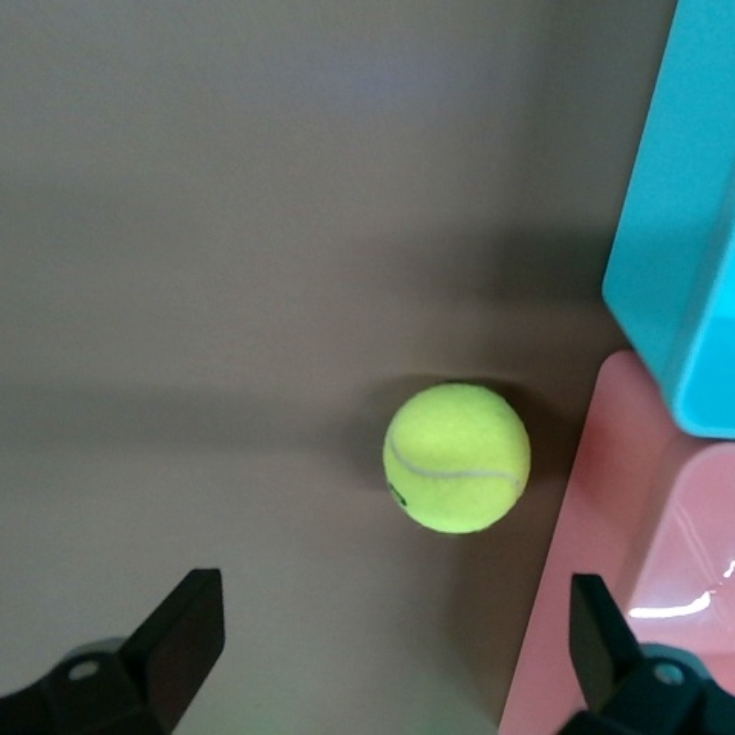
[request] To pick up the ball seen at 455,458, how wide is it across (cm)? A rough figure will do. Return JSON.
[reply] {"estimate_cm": 6}
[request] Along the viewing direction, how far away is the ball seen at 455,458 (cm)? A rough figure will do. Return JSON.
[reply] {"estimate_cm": 25}
